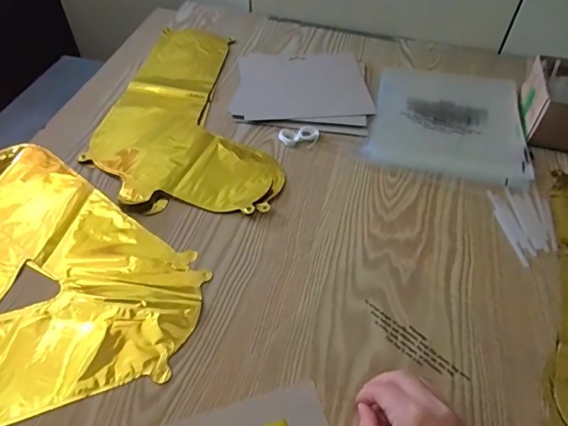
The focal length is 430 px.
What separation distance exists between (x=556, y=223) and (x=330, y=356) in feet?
1.061

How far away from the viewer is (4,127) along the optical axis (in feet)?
2.010

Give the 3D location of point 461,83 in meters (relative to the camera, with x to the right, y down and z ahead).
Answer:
(0.286, -0.208, 0.695)

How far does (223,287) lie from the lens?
17.25 inches

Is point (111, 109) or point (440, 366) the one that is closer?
point (440, 366)

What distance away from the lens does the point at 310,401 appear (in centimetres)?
36.6

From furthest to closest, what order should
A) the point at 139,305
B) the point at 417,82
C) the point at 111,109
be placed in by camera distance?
the point at 417,82 > the point at 111,109 > the point at 139,305

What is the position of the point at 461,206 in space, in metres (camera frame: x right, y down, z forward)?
(0.215, -0.008, 0.523)

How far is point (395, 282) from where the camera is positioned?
1.469ft

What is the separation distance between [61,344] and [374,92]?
53.3cm

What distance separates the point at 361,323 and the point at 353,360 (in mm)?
39

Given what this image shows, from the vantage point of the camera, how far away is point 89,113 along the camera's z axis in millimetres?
610

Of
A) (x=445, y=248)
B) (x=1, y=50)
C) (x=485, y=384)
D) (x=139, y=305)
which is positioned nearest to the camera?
(x=485, y=384)

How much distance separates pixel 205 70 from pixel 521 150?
48.4 cm

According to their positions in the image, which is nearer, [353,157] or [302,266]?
[302,266]

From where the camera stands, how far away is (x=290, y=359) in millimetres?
391

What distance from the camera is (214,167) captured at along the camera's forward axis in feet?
1.786

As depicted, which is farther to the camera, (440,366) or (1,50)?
(1,50)

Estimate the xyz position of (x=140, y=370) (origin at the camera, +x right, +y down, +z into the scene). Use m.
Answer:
(-0.126, 0.139, 0.380)

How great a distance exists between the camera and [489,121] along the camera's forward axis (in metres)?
0.624

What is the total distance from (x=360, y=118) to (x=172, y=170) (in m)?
0.275

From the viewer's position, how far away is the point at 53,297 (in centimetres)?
42.5

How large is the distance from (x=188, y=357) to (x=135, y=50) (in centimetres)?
53.5
